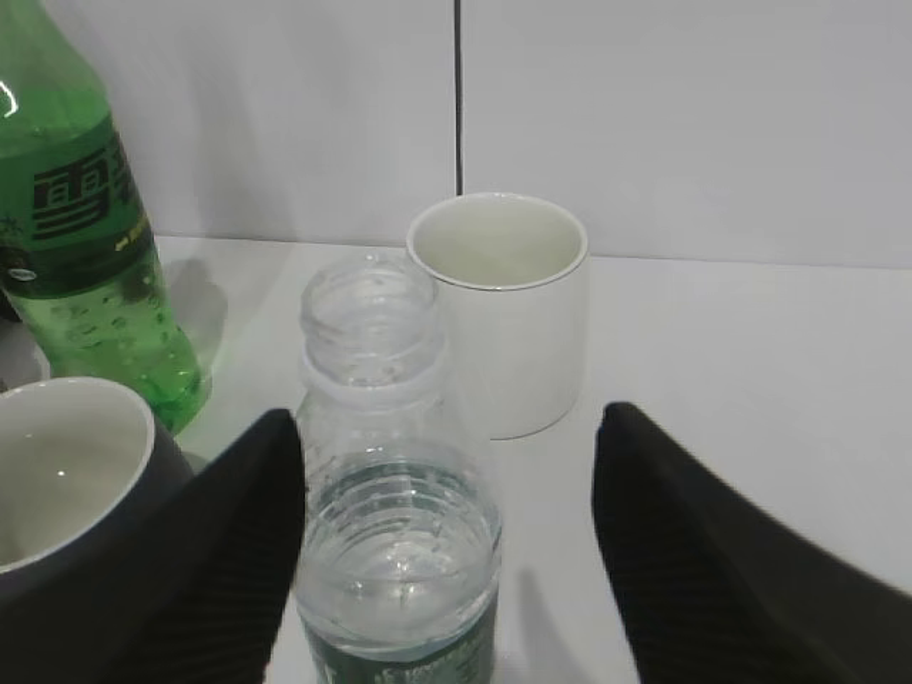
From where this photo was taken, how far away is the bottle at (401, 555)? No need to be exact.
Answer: About 159 mm.
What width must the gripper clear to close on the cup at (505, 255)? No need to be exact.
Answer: I'd say 64 mm.
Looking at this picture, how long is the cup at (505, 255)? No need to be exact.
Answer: It's about 112 mm long.
